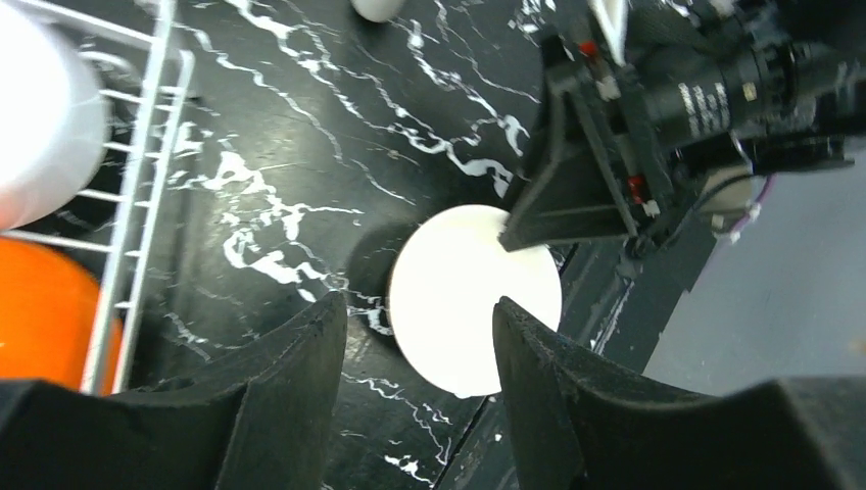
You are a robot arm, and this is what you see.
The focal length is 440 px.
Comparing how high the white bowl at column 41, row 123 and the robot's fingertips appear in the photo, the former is higher.
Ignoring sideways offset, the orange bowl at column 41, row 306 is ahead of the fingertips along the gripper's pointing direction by 0.6 in.
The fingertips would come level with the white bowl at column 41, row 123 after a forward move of 2.8 in.
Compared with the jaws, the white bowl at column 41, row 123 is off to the left.
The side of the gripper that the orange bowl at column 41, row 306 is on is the left.
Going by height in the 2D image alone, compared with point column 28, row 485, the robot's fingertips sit higher.
